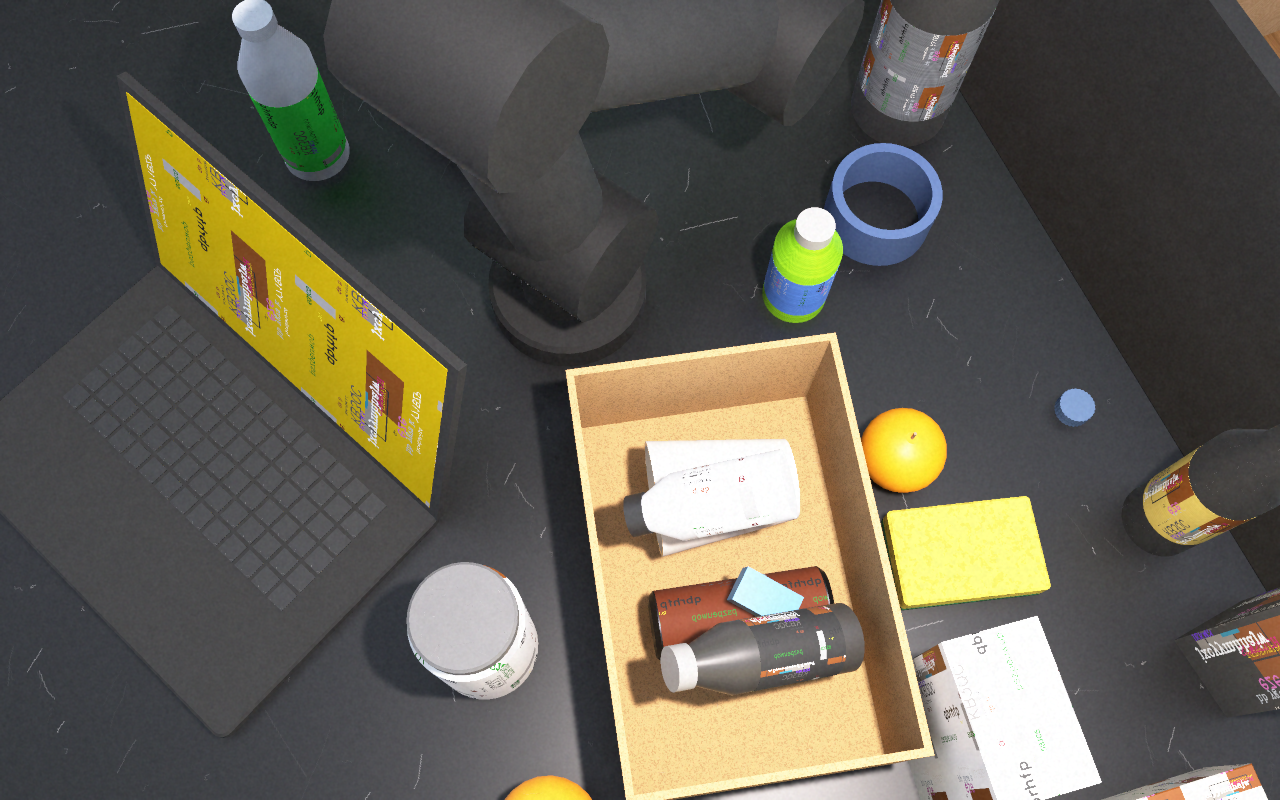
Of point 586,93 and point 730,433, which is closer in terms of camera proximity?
point 586,93

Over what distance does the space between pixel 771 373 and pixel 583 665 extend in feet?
0.87

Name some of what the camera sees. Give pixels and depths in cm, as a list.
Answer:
- laptop [230, 435]: 90.5 cm
- sponge [965, 553]: 86.5 cm

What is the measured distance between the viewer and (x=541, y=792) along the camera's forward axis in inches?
30.21

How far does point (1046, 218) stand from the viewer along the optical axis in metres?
1.22

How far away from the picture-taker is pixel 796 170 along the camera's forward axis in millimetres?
1011

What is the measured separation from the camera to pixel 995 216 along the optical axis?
997mm

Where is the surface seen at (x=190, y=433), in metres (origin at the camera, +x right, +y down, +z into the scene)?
(-0.362, 0.027, 0.905)

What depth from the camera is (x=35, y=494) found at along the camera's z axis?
887 mm

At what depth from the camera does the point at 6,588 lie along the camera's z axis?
2.864 feet

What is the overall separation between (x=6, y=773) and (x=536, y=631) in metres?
0.40

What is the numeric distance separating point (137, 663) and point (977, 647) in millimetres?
614

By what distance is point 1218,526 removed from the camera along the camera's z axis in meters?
0.80

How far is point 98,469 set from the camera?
0.90 meters

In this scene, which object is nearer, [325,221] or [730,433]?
[730,433]

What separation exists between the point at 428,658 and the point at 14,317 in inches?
20.38

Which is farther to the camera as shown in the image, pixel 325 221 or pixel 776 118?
pixel 325 221

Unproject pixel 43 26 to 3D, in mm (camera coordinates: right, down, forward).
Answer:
(-562, -352, 1058)
